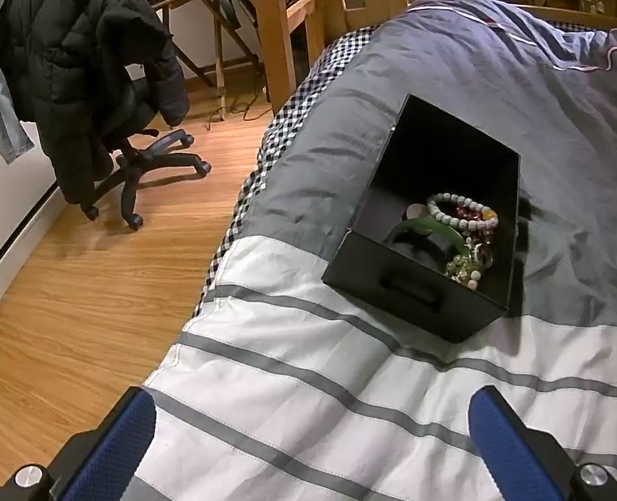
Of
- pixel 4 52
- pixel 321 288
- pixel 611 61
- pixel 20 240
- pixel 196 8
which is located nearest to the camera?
pixel 321 288

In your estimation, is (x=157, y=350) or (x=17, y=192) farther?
(x=17, y=192)

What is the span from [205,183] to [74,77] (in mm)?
700

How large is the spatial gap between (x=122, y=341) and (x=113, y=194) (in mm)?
888

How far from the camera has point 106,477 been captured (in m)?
0.075

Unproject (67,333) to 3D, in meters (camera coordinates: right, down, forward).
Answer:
(-0.824, 0.266, 1.180)

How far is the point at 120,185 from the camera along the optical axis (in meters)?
1.758

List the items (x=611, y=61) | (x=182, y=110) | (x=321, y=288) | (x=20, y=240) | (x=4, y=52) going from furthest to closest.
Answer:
(x=20, y=240) → (x=182, y=110) → (x=4, y=52) → (x=611, y=61) → (x=321, y=288)

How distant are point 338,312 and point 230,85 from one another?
2267 mm

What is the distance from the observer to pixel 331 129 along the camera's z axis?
0.389m

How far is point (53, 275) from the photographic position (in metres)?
1.430

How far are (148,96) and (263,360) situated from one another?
1.343 metres

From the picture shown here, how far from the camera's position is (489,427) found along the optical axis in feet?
0.306

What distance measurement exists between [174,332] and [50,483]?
1.089m

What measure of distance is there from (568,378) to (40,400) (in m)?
1.350

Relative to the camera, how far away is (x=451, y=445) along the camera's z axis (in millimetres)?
222

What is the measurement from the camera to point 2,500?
0.167 feet

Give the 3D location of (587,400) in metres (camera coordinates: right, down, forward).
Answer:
(0.194, 0.099, 0.216)

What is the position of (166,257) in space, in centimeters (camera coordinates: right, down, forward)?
(-48.4, 1.7, 131.8)

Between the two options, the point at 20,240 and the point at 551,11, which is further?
the point at 20,240

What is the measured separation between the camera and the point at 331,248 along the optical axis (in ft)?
1.015

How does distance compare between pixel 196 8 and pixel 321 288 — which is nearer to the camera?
pixel 321 288

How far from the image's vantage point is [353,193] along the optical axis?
13.49 inches
